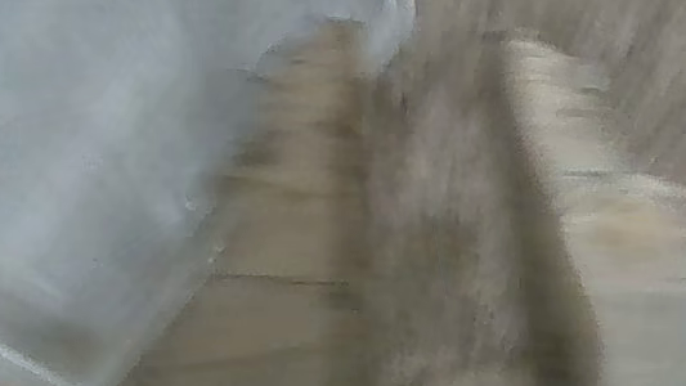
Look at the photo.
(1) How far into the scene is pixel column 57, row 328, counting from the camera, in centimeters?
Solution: 28.1
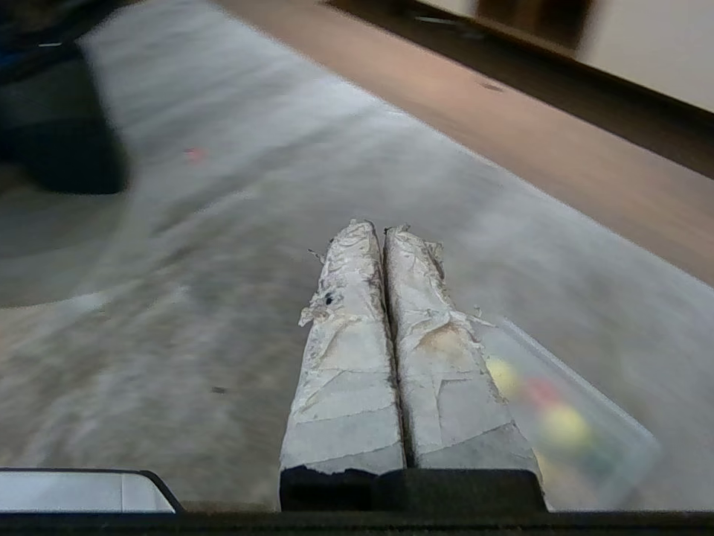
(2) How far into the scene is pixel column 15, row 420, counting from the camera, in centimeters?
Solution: 73.1
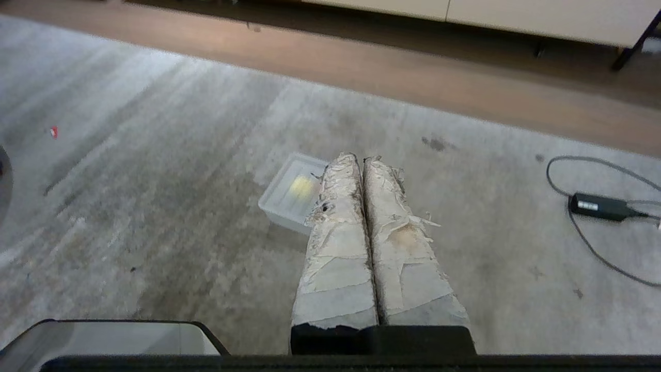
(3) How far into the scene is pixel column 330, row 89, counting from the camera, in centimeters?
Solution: 113.2
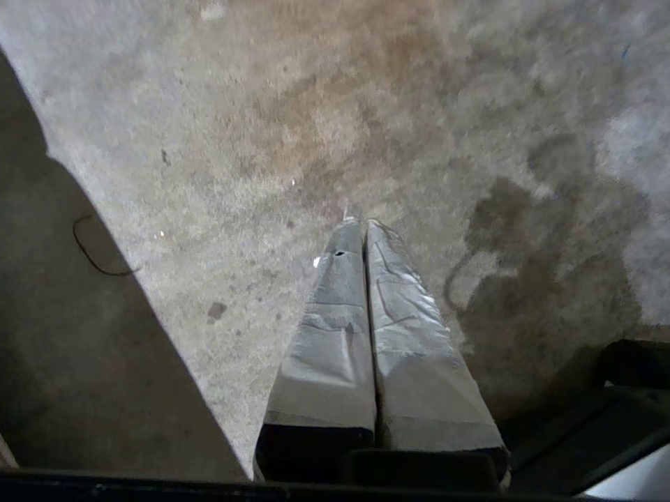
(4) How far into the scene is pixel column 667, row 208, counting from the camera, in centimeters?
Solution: 51.1
